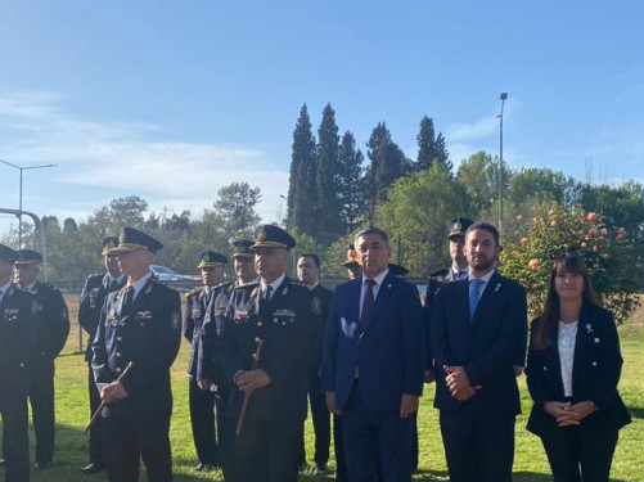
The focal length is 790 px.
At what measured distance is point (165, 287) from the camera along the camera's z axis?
6.51m

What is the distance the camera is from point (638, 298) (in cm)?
1153

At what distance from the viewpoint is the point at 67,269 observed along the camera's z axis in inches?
3079

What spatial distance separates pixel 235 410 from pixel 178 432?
17.6 feet

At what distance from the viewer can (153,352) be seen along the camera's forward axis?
6.11 meters

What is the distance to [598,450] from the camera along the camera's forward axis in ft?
14.9

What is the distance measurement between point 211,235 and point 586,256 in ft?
227

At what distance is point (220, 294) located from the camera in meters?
7.21

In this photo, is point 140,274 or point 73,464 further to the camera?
point 73,464

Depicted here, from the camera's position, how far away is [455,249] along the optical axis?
6965 millimetres

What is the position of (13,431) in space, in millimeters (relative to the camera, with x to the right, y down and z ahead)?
(-2702, 1704, 7461)

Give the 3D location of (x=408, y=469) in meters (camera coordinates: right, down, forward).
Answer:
(0.59, 1.56, 5.30)

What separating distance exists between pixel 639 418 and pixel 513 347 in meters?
6.97

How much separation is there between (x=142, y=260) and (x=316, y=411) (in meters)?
3.00

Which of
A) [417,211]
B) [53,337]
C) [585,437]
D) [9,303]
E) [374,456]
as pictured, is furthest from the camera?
[417,211]

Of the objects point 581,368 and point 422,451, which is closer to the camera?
point 581,368

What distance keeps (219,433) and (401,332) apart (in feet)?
10.6

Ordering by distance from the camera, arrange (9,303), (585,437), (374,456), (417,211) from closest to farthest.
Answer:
(585,437)
(374,456)
(9,303)
(417,211)

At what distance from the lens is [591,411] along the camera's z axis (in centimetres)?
448

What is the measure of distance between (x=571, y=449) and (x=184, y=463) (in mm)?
5480

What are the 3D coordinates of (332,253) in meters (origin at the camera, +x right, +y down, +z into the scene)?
(0.94, 1.05, 62.45)

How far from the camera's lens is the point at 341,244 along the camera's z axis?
190 feet

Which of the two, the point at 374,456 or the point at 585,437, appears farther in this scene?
the point at 374,456
